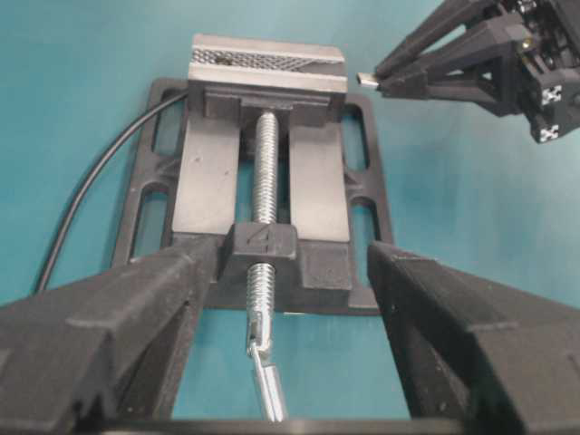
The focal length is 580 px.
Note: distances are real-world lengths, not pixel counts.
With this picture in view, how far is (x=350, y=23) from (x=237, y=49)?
0.177 m

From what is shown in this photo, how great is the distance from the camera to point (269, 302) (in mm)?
278

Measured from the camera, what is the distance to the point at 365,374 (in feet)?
0.998

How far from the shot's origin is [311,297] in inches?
12.28

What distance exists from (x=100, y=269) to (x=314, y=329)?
125mm

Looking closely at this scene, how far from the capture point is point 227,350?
30.5 centimetres

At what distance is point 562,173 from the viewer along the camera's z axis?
0.427 metres

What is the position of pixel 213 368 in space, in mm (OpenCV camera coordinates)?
(-35, 79, 298)

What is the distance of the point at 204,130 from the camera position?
371 millimetres

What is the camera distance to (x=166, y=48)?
476mm

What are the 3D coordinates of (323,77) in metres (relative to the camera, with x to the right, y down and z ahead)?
(0.028, -0.091, 0.384)

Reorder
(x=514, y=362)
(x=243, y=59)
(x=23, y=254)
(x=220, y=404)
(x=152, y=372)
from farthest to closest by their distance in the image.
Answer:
1. (x=243, y=59)
2. (x=23, y=254)
3. (x=220, y=404)
4. (x=152, y=372)
5. (x=514, y=362)

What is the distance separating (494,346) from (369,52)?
45.8 cm

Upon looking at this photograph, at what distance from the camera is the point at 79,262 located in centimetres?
32.8

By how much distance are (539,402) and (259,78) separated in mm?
329

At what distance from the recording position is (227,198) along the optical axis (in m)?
0.335

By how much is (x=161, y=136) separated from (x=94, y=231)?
0.091m

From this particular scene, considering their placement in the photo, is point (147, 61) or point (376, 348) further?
point (147, 61)

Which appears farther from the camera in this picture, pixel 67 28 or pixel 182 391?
pixel 67 28

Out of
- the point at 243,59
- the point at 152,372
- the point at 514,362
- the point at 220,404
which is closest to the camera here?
the point at 514,362

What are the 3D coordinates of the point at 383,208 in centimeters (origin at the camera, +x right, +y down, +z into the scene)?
(6.6, -0.4, 37.2)

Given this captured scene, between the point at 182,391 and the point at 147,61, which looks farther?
the point at 147,61

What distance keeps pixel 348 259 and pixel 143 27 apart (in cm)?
29.6
